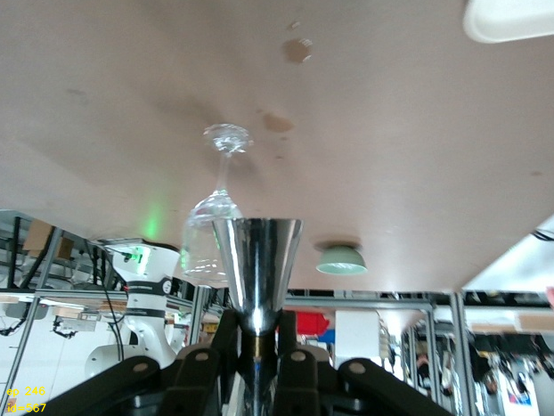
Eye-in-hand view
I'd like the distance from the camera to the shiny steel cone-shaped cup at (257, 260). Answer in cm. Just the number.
13.7

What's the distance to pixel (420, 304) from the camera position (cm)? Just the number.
200.5

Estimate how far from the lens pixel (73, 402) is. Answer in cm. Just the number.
9.3

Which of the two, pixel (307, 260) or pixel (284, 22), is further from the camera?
pixel (307, 260)

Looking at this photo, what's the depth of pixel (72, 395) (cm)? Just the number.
9.6

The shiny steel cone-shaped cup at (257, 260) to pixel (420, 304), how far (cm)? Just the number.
212.5

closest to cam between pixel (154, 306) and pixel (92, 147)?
pixel (92, 147)

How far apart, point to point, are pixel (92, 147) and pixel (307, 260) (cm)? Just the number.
73.9

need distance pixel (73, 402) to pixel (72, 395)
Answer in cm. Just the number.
0.4

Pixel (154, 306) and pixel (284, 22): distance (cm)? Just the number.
88.8

